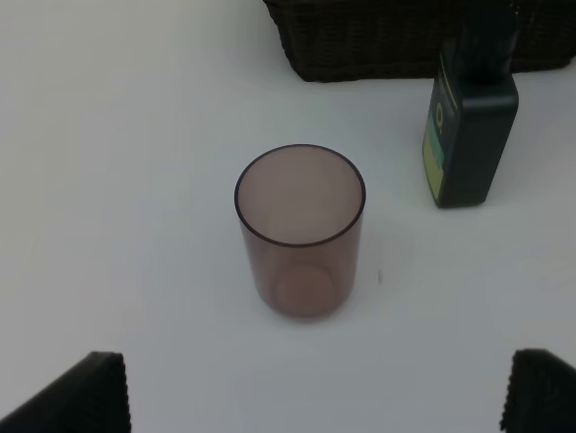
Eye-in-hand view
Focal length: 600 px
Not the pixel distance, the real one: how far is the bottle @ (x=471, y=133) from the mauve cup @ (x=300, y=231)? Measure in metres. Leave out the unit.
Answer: 0.119
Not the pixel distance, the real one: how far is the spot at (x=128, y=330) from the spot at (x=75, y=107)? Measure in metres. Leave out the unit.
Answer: 0.210
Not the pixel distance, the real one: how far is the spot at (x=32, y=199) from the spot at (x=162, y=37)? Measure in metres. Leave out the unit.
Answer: 0.194
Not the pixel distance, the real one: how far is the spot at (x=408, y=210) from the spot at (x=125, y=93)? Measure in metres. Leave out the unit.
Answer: 0.251
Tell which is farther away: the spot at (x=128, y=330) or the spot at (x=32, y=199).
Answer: spot at (x=32, y=199)
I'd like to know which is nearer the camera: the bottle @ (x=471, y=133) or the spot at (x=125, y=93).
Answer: bottle @ (x=471, y=133)
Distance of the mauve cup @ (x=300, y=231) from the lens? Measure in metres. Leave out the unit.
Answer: 0.381
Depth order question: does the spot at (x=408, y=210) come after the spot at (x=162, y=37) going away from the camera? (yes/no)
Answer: No.
